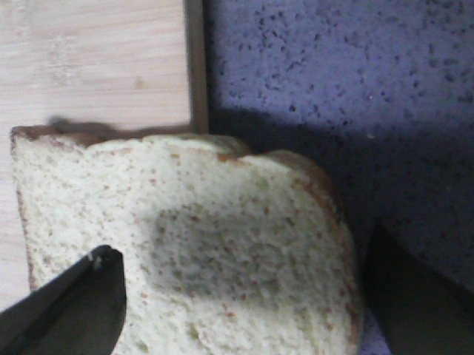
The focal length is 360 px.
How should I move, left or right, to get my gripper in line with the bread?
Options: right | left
left
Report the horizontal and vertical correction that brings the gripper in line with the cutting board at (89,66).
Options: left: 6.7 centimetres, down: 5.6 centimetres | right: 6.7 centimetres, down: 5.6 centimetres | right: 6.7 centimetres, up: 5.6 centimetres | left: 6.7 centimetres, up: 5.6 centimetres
left: 6.7 centimetres, up: 5.6 centimetres
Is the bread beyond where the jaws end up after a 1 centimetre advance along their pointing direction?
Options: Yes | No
Yes
